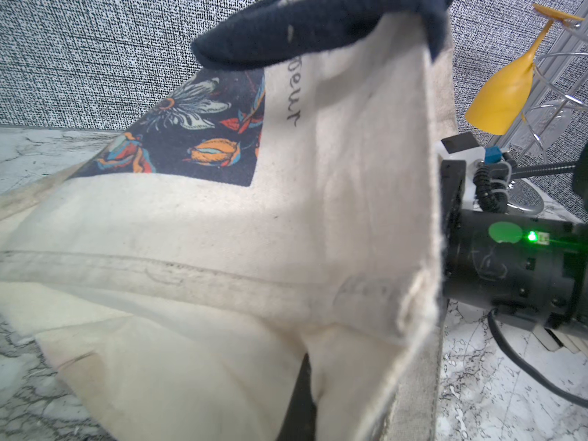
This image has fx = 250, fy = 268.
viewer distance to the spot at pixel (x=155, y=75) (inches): 16.6
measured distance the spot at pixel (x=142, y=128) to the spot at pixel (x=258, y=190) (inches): 3.3
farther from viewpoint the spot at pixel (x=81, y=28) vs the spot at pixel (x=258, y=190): spot at pixel (x=81, y=28)
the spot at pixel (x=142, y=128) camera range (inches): 5.7
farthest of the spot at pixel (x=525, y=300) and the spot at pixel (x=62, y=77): spot at pixel (x=62, y=77)
